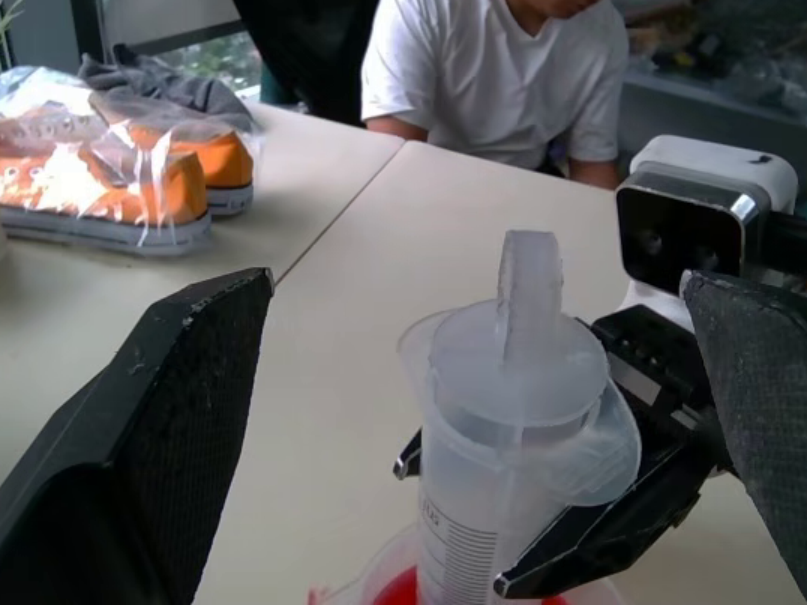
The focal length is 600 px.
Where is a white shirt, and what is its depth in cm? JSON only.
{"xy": [453, 68], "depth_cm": 95.1}
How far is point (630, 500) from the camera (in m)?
0.145
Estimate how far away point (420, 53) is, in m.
0.915
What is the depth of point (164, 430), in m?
0.064
